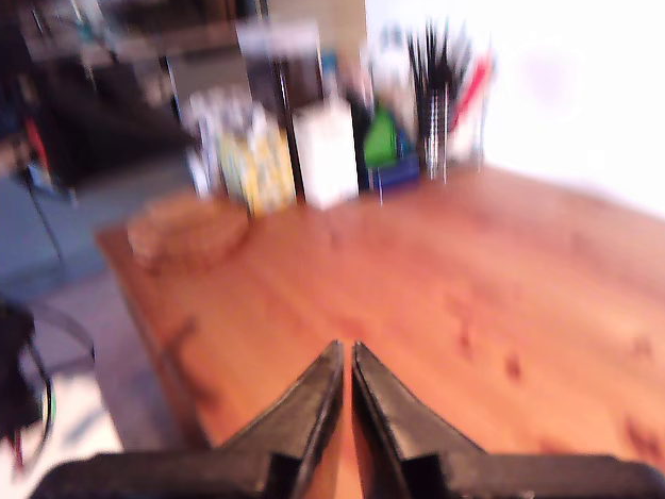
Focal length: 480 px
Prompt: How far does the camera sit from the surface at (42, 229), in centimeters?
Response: Roughly 212.1 centimeters.

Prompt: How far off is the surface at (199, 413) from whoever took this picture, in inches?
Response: Roughly 20.0 inches.

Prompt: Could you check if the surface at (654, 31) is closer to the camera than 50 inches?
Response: Yes.

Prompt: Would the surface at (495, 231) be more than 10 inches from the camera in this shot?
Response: Yes.

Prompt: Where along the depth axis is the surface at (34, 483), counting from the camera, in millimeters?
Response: Roughly 444 millimeters.

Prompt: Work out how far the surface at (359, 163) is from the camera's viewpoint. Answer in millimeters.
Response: Roughly 949 millimeters.

